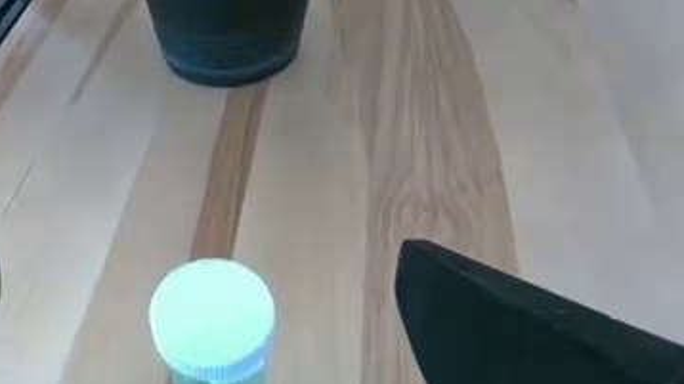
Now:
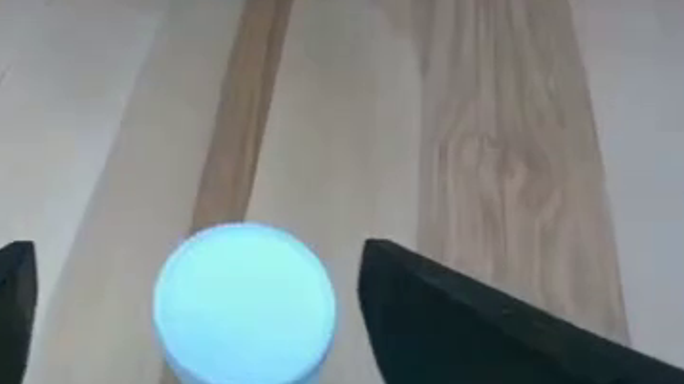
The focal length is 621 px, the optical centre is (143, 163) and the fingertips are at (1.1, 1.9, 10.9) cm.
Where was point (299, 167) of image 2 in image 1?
[272, 232]
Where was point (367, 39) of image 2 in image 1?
[324, 129]
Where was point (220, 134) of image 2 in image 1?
[207, 209]
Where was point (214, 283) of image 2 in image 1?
[195, 300]
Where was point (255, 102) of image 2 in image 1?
[234, 182]
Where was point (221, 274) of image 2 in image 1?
[196, 294]
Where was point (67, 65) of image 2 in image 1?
[83, 157]
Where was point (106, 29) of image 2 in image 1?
[113, 127]
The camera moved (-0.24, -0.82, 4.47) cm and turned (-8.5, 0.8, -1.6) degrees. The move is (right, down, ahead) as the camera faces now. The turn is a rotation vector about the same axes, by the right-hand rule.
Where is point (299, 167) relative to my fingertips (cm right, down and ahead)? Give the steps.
Same point in image 1: (272, 232)
Lens distortion: small
Corrected for the turn = (272, 232) rotated by (8.5, -0.8, 1.6) degrees = (262, 143)
Parallax in x = 262 - 299 = -37 px
Pixels from centre = 262 - 143 = 119 px
Depth = (focal length × move right - pixels from centre × move ahead) / parallax = (621 × (-0.24) - 119 × 4.47) / (-37) = (-149.04 - 531.93) / (-37) = -680.97 / (-37) = 18.4 cm
Right of the camera = (x - centre x) × depth / focal length = (299 - 143) × 18.4 / 621 = 4.6 cm
Down from the camera = (y - centre y) × depth / focal length = (167 - 163) × 18.4 / 621 = 0.1 cm
Offset = (right, down, depth) - fingertips = (4.6, 0.1, 18.4) - (1.1, 1.9, 10.9) = (3.5, -1.8, 7.5) cm
Between the fingers? no
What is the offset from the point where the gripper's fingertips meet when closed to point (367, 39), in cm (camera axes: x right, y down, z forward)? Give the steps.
Same point in image 1: (324, 129)
Lens distortion: small
Corrected for the turn = (324, 129) rotated by (8.5, -0.8, 1.6) degrees = (320, 41)
Parallax in x = 320 - 367 = -47 px
Pixels from centre = 320 - 143 = 177 px
Depth = (focal length × move right - pixels from centre × move ahead) / parallax = (621 × (-0.24) - 177 × 4.47) / (-47) = (-149.04 - 791.19) / (-47) = -940.23 / (-47) = 20.0 cm
Right of the camera = (x - centre x) × depth / focal length = (367 - 143) × 20.0 / 621 = 7.2 cm
Down from the camera = (y - centre y) × depth / focal length = (39 - 163) × 20.0 / 621 = -4.0 cm
Offset = (right, down, depth) - fingertips = (7.2, -4.0, 20.0) - (1.1, 1.9, 10.9) = (6.1, -5.9, 9.1) cm
Between the fingers? no
